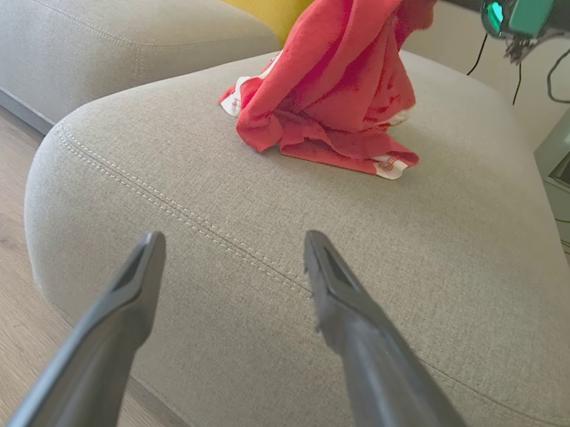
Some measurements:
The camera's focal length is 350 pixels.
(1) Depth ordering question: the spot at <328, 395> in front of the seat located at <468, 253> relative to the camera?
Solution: Yes.
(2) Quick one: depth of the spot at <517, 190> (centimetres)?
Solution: 41.8 centimetres.
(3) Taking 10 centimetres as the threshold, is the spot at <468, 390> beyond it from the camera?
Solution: Yes.
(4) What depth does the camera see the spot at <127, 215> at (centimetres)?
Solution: 27.5 centimetres.
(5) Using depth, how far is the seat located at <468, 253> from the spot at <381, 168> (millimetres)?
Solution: 102 millimetres.
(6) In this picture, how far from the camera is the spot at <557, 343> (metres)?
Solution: 0.260 metres.
